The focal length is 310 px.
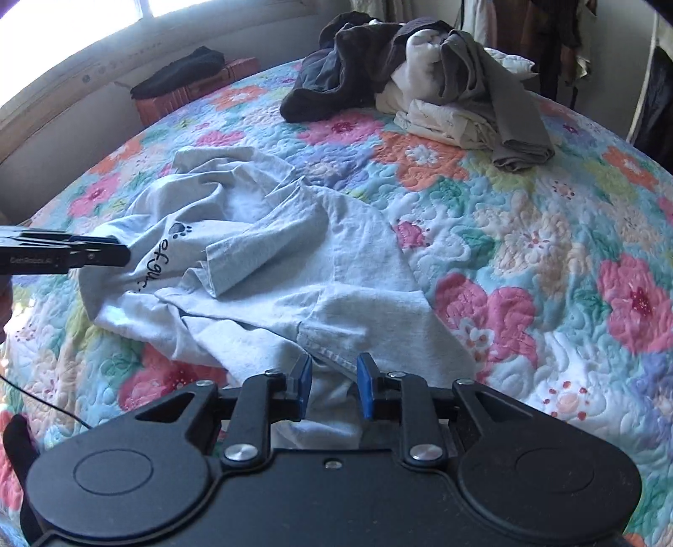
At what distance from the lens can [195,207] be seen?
403 mm

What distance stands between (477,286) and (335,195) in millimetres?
180

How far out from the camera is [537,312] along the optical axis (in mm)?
281

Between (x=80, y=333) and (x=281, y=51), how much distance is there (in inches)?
58.01

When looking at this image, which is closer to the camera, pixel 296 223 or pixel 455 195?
pixel 296 223

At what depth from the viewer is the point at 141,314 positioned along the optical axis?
0.981 feet

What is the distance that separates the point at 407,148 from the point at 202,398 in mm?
502

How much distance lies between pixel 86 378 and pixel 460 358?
1.362 feet

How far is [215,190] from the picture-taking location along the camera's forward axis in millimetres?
437

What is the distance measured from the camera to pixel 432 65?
38.2 cm

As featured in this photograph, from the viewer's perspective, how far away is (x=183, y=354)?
266mm

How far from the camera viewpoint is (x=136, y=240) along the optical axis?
377 mm

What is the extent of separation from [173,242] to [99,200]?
0.407 meters

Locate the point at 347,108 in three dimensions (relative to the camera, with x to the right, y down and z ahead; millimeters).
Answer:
(35, -396, 593)

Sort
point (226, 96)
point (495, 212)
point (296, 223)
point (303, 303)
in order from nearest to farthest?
1. point (303, 303)
2. point (296, 223)
3. point (495, 212)
4. point (226, 96)

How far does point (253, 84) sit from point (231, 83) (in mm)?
164

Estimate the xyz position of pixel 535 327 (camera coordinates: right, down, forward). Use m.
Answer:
(0.210, 0.036, 0.273)

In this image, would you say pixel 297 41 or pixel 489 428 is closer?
pixel 489 428

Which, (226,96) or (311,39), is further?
(311,39)

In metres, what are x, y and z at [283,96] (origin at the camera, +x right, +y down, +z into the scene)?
(-0.120, -0.489, 0.669)

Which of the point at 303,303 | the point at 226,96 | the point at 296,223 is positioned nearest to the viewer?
the point at 303,303

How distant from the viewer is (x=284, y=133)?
1.755 feet

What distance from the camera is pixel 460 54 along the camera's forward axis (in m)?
0.344
